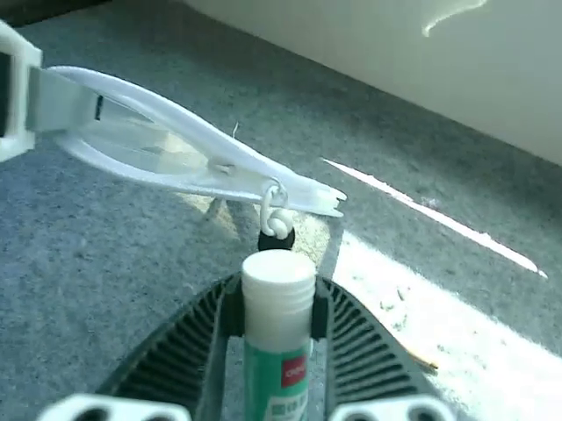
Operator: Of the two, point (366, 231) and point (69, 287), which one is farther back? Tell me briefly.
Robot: point (366, 231)
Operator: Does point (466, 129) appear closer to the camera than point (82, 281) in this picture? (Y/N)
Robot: N.
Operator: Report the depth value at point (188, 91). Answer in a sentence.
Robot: I'd say 47.9 centimeters.
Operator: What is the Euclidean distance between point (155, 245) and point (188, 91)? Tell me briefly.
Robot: Roughly 23.2 centimeters in a straight line.
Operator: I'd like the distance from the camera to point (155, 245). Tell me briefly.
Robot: About 32.4 centimeters.
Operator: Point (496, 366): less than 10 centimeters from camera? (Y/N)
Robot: N.
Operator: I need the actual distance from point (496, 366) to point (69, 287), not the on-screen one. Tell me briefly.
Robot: ~31.0 centimeters
